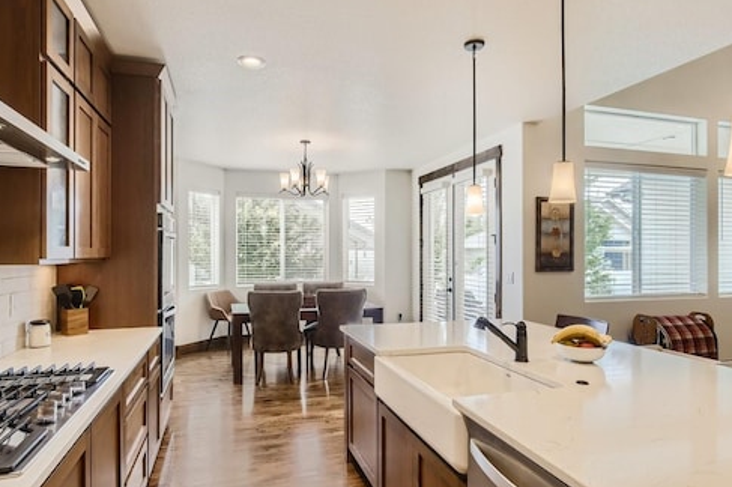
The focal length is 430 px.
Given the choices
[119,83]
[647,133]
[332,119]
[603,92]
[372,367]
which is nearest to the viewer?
[372,367]

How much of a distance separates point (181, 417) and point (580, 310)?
398 cm

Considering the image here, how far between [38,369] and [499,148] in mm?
4349

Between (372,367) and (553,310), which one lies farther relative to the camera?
(553,310)

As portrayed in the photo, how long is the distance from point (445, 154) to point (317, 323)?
2.82m

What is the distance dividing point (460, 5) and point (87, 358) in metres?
2.50

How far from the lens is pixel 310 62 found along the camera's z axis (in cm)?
286

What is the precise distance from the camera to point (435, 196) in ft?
20.7

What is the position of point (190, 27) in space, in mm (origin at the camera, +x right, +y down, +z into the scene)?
(-978, -1193, 2376)

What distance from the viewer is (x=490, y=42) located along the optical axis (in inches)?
103

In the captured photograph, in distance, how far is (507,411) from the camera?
4.19 ft

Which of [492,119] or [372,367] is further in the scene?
[492,119]

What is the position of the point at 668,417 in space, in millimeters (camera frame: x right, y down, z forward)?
(848, 490, 1229)

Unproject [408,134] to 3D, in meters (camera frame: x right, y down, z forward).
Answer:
(0.46, -1.20, 4.82)

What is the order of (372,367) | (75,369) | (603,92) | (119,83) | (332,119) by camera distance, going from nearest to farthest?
(75,369) < (372,367) < (119,83) < (603,92) < (332,119)

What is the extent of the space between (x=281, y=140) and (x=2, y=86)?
11.3ft

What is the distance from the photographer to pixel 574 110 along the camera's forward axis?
452 centimetres

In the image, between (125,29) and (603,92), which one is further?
(603,92)

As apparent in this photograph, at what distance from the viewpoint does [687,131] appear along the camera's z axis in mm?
5236

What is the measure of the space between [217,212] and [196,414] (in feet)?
11.9

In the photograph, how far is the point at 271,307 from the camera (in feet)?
14.5

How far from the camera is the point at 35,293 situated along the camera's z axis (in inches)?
88.6

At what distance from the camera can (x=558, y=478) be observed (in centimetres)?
97
